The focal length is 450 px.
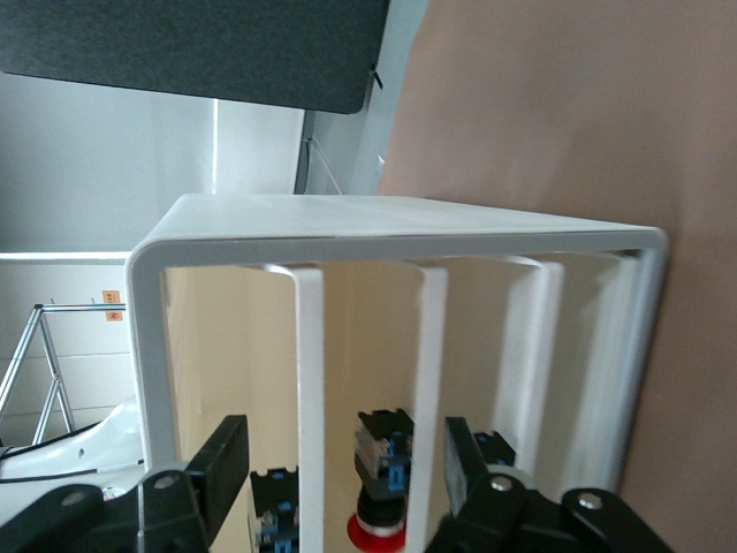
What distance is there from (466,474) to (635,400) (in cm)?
23.6

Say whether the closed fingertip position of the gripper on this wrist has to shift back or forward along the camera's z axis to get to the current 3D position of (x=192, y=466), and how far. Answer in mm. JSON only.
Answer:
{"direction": "back", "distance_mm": 42}

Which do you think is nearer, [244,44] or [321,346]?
[321,346]

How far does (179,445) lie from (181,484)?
0.288ft

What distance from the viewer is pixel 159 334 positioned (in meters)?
0.175

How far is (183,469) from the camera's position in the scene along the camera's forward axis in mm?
124

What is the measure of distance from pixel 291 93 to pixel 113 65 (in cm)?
95.0

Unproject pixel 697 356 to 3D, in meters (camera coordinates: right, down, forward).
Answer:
(0.191, 0.044, 0.260)

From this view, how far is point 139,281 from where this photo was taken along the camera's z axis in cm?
16.7

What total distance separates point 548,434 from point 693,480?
92 millimetres

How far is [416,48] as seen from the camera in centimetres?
58.0

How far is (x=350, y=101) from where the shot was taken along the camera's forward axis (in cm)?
285.9

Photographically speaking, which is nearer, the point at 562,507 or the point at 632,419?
the point at 562,507

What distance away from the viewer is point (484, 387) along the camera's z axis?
0.995 feet

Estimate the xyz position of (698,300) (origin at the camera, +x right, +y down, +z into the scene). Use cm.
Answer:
(19.1, 1.1, 25.9)

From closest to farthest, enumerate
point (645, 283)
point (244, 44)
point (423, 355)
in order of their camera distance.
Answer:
point (423, 355) < point (645, 283) < point (244, 44)

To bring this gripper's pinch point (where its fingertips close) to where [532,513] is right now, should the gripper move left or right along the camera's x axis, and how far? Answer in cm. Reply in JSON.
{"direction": "right", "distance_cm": 4.9}

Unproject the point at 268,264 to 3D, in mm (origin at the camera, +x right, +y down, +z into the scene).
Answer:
(-43, -7, 184)

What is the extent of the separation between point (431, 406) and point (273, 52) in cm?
269.4

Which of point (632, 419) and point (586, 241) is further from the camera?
point (632, 419)

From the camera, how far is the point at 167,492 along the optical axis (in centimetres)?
10.8

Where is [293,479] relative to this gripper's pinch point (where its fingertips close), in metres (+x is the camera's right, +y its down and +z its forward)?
(-0.033, 0.047, 0.081)

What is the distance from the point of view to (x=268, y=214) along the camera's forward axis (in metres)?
0.264

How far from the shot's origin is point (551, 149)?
36.6 cm

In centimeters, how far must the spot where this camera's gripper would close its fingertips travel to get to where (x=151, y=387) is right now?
8.2

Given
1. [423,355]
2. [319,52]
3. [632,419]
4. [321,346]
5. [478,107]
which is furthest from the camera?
[319,52]

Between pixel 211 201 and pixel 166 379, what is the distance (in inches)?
8.90
